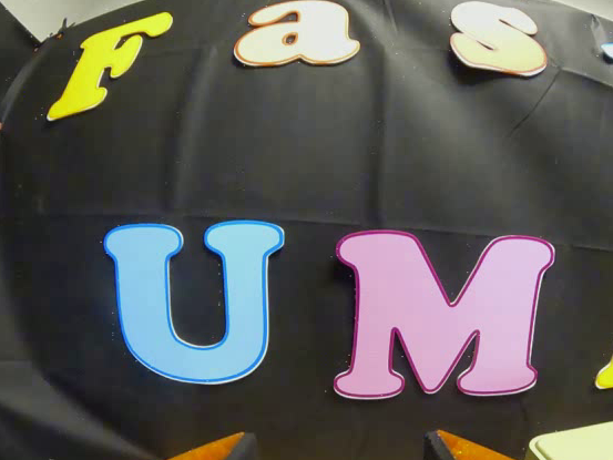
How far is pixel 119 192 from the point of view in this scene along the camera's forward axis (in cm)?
56.9

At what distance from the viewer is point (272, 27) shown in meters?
0.577

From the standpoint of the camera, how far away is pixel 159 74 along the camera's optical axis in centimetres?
59.0

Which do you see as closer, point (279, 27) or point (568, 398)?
point (568, 398)

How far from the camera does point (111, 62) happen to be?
23.96 inches

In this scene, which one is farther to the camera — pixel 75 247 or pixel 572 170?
pixel 75 247

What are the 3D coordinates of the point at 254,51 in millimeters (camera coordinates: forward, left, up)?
(570, 100, 372)

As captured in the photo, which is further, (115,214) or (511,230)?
(115,214)

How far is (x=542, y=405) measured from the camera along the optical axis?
442 mm

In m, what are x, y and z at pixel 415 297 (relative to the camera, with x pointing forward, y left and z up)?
(0.489, -0.158, -0.109)

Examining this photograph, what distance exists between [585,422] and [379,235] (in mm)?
570

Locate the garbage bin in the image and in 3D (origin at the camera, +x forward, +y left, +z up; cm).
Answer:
[611,457], at (20.7, -35.2, -28.2)

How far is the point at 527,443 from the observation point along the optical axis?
17.12 inches

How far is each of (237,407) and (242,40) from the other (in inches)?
29.90

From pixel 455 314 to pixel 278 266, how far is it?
278 millimetres

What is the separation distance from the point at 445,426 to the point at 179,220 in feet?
1.991

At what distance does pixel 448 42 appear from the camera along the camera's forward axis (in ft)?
1.783

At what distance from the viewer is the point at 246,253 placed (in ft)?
1.744
